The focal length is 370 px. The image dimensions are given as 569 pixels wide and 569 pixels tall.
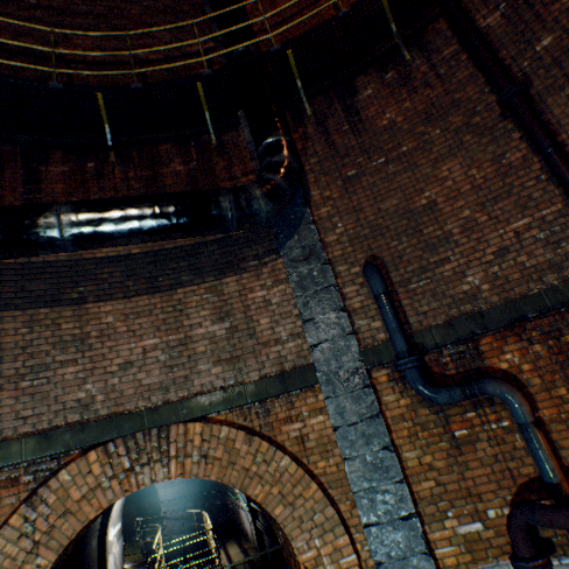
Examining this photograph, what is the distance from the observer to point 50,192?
602cm

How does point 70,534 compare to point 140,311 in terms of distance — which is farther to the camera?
point 140,311

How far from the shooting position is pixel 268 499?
4.94 metres

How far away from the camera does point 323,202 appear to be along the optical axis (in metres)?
6.34

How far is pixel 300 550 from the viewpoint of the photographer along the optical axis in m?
4.75

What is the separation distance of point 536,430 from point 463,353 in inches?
45.3

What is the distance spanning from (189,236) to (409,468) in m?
4.18

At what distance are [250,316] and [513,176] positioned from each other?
4.28 m

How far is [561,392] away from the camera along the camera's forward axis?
460cm

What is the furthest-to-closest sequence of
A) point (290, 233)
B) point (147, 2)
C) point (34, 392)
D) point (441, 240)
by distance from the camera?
point (147, 2) > point (290, 233) > point (441, 240) > point (34, 392)

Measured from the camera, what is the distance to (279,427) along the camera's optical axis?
17.2 ft

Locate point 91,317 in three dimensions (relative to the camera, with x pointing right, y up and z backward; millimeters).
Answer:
(-2839, -481, -5426)

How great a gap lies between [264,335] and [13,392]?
3.35m

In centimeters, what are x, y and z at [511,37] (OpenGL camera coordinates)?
(333, 364, -551)

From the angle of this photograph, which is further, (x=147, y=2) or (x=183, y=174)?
(x=147, y=2)

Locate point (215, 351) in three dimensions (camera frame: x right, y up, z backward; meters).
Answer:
(-1.05, -1.00, -5.59)

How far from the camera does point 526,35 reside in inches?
212

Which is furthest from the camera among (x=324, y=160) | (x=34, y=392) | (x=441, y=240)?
(x=324, y=160)

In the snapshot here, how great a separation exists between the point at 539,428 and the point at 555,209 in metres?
2.77

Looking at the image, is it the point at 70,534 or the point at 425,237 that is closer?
the point at 70,534

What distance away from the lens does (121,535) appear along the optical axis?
1437 centimetres

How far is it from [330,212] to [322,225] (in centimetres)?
27

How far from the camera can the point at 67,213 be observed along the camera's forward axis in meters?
4.25
